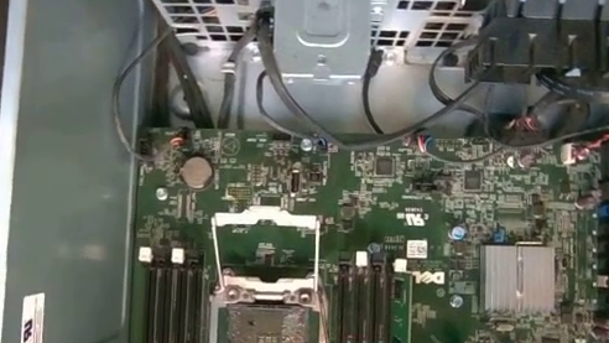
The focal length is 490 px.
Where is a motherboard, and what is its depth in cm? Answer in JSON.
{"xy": [449, 250], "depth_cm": 31.9}
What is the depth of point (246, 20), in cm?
30.4
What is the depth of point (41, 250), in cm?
21.8
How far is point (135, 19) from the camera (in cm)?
31.9
